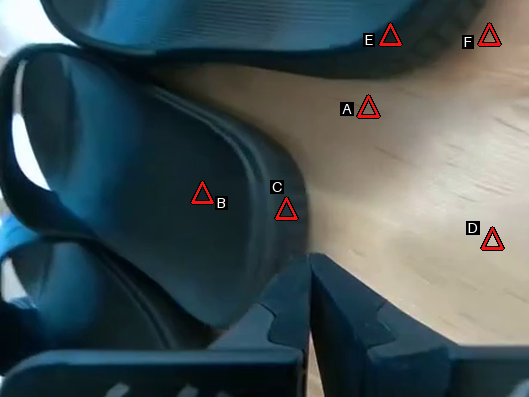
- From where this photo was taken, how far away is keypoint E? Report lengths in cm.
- ~9.1 centimetres
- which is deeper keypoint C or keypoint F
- keypoint C
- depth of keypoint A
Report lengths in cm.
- ~13.2 centimetres
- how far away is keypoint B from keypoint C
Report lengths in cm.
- ~3.9 centimetres
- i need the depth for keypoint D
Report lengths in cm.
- ~10.6 centimetres
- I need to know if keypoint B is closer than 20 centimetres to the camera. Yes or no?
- yes
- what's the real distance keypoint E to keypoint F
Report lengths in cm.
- ~3.6 centimetres
